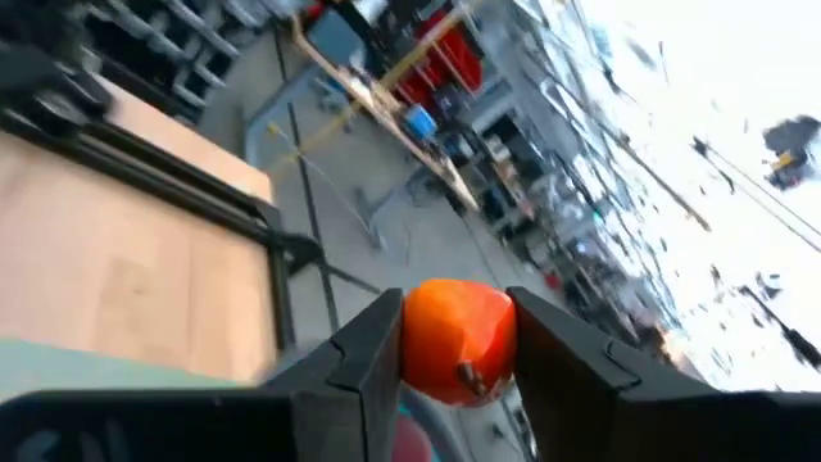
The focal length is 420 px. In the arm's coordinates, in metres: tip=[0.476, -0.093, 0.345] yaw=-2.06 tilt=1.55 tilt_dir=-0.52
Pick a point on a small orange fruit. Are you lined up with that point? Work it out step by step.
Small orange fruit: pixel (457, 312)
Spot straight below the gripper: below the picture
Error right in the picture ~ -0.009 m
Error up in the picture ~ -0.019 m (measured parallel to the ground, though from here the point appears above the landing spot)
Picture right, in the arm's axes = (cos(yaw), sin(yaw)) = (cos(-2.06), sin(-2.06)) = (-0.470, -0.883)
Picture up, in the arm's axes = (-sin(yaw), cos(yaw)) = (0.883, -0.470)
Move = error right * picture right + error up * picture up = -0.009 * (-0.470, -0.883) + (-0.019) * (0.883, -0.470) = (-0.013, 0.017) m
Target = tip + move = (0.476, -0.093) + (-0.013, 0.017) = (0.463, -0.076) m
Length of the move = sqrt((-0.013)**2 + 0.017**2) = 0.021 m
Lined up (within 0.02 m)? 0.021 >= 0.02, so no
